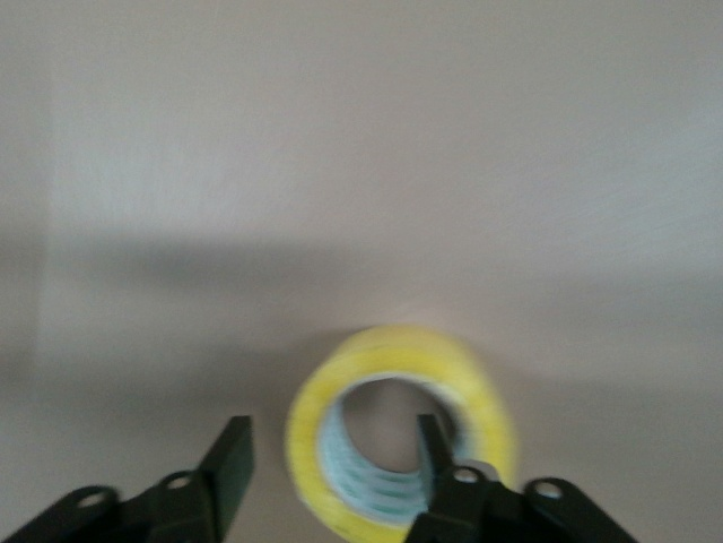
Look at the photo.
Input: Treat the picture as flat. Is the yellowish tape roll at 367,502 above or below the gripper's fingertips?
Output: below
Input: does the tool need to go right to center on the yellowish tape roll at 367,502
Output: yes
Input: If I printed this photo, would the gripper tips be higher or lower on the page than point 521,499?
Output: higher
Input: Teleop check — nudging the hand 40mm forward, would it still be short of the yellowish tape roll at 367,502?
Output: yes
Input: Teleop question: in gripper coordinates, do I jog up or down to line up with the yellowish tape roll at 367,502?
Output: down
